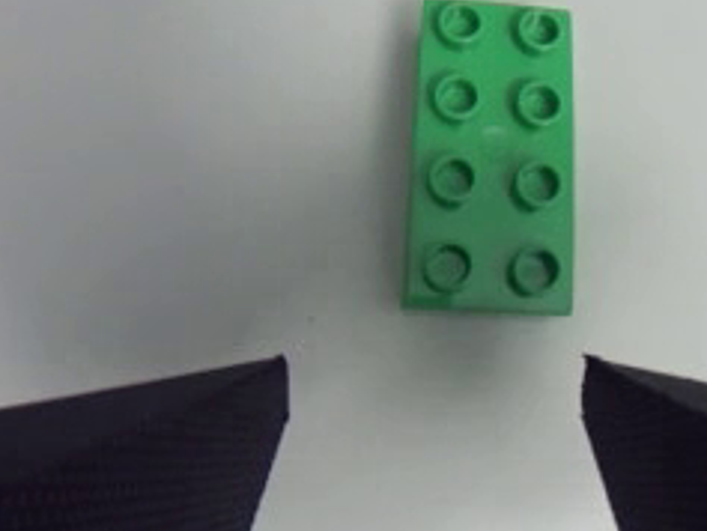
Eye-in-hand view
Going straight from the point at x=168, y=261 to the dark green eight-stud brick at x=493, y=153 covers seventy-three millimetres.
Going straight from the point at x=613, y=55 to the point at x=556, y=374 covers seventy-five millimetres.
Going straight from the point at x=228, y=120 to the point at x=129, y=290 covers forty-four millimetres.
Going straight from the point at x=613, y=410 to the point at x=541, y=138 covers fifty-two millimetres.
